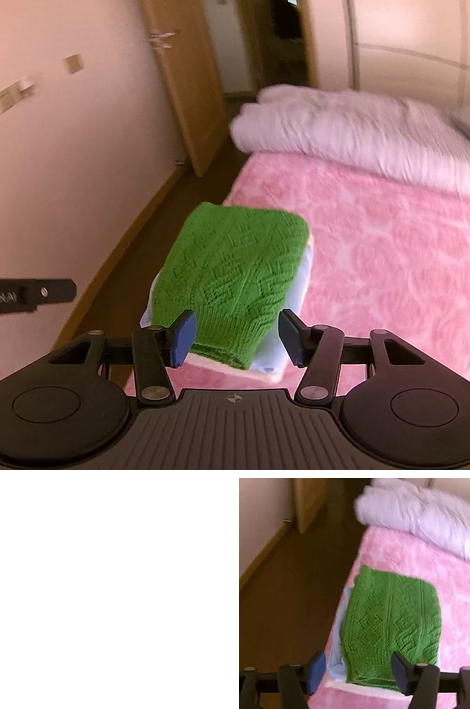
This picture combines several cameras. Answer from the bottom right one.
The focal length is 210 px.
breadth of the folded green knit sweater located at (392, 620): 22.2 cm
